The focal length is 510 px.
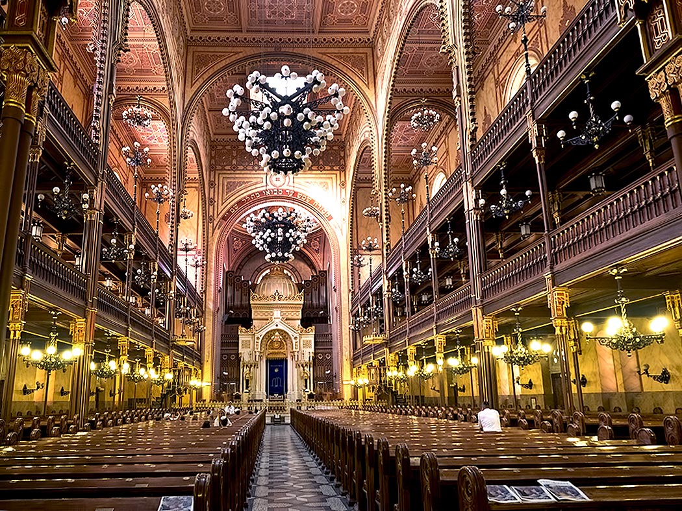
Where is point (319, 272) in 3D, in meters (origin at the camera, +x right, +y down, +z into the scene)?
(-1.77, 1.35, 41.66)

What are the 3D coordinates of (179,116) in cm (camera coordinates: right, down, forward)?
(-707, -610, 2242)

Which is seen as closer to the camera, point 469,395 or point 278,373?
point 469,395

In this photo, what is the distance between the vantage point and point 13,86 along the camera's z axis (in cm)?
609

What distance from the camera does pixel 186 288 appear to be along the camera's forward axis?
2625 cm

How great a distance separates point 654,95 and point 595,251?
3.19 m

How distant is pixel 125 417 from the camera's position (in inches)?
545

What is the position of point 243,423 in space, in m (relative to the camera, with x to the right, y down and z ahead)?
(-2.22, 3.82, 11.64)

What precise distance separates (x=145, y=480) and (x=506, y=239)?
18.3 metres

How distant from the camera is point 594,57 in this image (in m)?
8.94

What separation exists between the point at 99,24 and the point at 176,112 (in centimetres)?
822

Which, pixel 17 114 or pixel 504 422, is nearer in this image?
pixel 17 114

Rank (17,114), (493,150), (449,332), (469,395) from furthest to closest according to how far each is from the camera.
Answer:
(469,395), (449,332), (493,150), (17,114)

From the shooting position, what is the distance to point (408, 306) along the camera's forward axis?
2180 centimetres

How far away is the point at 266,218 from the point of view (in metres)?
26.1

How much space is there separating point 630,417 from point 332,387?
102 ft

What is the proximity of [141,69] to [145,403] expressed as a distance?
16704 millimetres

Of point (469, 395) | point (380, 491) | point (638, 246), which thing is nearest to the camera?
point (380, 491)

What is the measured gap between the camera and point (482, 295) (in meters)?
13.8

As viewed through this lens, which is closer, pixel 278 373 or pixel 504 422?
pixel 504 422

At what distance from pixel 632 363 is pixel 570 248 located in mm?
6530

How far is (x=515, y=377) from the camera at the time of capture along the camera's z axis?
64.2ft

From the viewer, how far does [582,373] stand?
16016 mm
